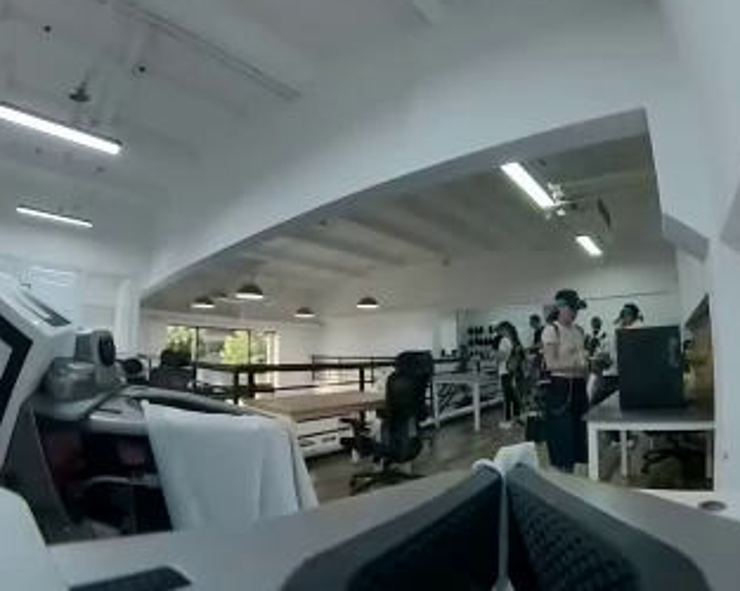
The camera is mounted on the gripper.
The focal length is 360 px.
Okay, the spot at (436, 466) versus the spot at (334, 126): which one's closer to the camera?
the spot at (334, 126)
The spot at (339, 455) is how far from the camera?
~4.03 m
Depth ordering question: the spot at (511, 424) in front of the spot at (280, 140) relative to the camera? Yes or no?
no
Give me the depth of the spot at (646, 457).
~2.44 m
does the camera sit more than 0.71 m from the spot at (625, 93)
Yes or no?
yes
